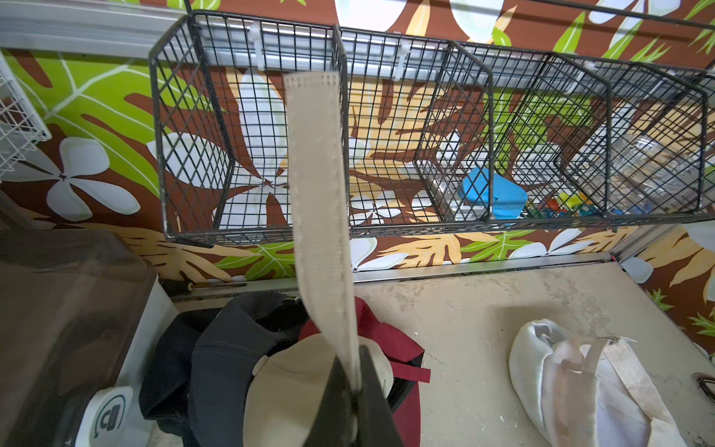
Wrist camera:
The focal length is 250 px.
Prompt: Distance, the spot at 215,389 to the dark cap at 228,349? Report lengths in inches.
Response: About 1.2 inches.

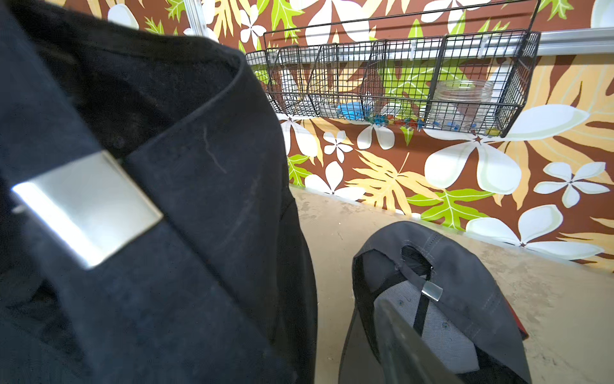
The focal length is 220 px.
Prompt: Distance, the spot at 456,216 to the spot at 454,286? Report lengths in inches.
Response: About 14.2 inches.

